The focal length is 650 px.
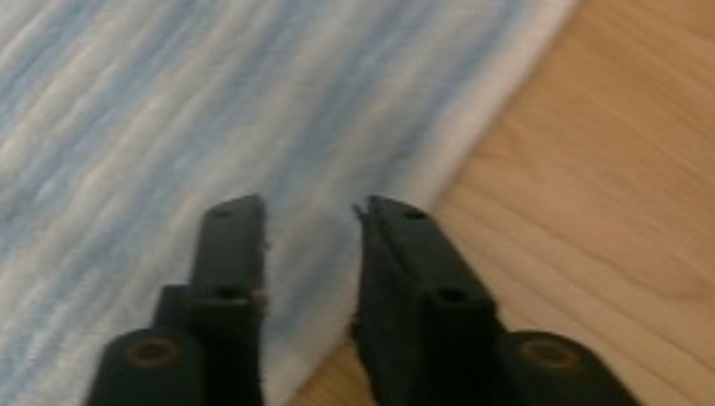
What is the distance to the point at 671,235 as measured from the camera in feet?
0.503

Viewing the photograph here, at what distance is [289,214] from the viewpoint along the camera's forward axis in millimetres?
122

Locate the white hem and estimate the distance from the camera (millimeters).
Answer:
(511, 78), 152 millimeters

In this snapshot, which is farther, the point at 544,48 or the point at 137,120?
the point at 544,48

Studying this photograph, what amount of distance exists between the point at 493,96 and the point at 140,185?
80 mm

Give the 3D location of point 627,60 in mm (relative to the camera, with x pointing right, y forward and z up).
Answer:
(59, 158, 32)

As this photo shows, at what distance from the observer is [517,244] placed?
14.6 centimetres

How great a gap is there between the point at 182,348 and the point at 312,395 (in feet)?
0.213

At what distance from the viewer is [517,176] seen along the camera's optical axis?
5.83 inches

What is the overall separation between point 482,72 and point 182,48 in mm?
66

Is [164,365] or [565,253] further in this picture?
[565,253]

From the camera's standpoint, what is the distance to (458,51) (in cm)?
15.0

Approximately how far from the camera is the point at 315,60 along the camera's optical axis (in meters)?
0.143

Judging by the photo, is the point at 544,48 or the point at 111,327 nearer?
the point at 111,327

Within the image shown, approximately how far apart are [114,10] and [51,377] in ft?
0.260

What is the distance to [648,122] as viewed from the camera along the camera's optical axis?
0.513ft

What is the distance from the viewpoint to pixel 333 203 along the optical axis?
4.91 inches

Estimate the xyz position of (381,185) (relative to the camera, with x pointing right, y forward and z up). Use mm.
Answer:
(4, 136, 4)
